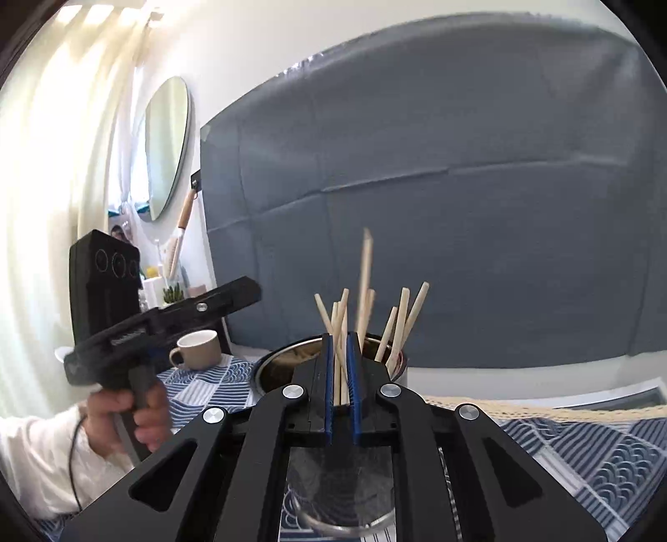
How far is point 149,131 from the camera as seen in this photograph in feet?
2.387

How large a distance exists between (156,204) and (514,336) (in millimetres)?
1073

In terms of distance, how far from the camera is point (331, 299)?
0.455 m

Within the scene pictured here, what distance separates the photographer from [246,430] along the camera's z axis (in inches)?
2.56

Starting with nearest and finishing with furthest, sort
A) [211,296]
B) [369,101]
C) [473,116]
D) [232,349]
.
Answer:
[211,296] < [473,116] < [369,101] < [232,349]

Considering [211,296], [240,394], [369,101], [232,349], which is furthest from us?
[232,349]

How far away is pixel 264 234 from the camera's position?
1.656 ft

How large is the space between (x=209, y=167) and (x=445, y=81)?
575mm

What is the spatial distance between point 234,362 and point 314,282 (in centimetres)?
26.2

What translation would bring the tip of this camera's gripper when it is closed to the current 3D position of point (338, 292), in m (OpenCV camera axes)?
(0.007, -0.009, 0.315)

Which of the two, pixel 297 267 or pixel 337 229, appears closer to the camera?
pixel 337 229

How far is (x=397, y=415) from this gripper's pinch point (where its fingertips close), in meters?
0.064

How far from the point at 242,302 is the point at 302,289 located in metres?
0.326

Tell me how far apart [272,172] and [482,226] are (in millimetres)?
385

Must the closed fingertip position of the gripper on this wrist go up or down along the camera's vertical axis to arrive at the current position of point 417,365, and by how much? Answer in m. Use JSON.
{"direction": "down", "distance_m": 0.111}

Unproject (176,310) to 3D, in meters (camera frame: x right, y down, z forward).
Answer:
(-0.090, 0.019, 0.127)

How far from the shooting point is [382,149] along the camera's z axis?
351 millimetres

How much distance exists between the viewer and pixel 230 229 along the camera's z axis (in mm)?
562

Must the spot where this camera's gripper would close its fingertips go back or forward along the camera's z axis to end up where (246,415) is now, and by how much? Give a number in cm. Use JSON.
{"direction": "back", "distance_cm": 5.8}

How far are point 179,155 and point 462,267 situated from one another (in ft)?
2.577

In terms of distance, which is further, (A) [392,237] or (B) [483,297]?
(A) [392,237]

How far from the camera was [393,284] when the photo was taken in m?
0.390

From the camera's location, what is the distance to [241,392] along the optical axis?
40.2 cm

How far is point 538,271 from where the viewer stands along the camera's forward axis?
274 millimetres

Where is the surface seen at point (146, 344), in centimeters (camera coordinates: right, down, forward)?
(-9.8, 3.5, 10.5)

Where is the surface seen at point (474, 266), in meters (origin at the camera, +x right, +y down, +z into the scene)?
(0.198, -0.015, 0.322)
